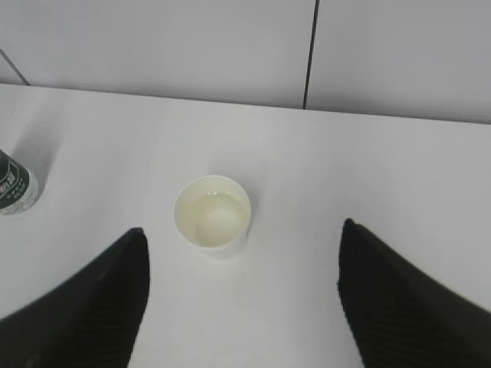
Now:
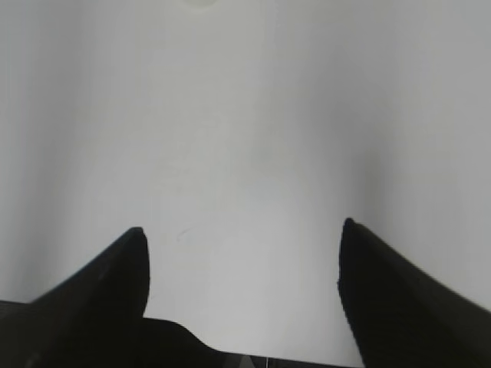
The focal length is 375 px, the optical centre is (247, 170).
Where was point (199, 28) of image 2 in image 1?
[214, 287]
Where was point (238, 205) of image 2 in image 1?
out of view
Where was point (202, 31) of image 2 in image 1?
[218, 291]
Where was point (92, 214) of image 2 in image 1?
out of view
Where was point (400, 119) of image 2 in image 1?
out of view
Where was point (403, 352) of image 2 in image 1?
on the gripper
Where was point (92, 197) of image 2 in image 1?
out of view
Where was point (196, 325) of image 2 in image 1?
out of view
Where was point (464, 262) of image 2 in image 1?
out of view
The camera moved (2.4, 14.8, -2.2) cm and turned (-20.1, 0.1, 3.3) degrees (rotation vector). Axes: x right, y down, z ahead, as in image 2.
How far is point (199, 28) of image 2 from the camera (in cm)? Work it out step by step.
Same point in image 1: (214, 287)
Lens distortion: small
Corrected for the turn = (214, 287) rotated by (20.1, -0.1, -3.3) degrees = (218, 154)
Disparity in y = 154 − 28 = 126 px
Pixels from centre = 154 − 170 = -16 px
Depth = (focal length × move down − pixels from centre × move ahead) / disparity = (375 × 14.8 − (-16) × (-2.2)) / 126 = (5550 − 35.2) / 126 = 5514.8 / 126 = 43.8 cm
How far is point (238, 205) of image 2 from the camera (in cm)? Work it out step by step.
Same point in image 1: out of view, so can't triangulate
Depth by eye ≈ 41.6 cm
